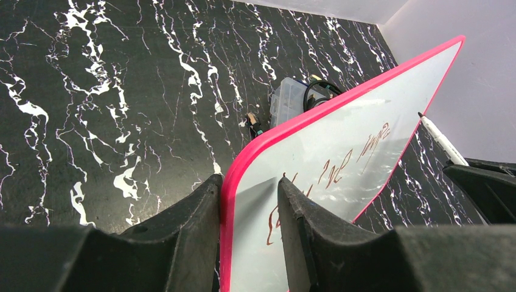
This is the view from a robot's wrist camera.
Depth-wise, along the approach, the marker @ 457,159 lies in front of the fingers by 0.092m.
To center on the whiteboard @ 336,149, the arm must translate right.
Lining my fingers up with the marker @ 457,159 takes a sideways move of 0.228m right.
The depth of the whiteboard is 0.202m.
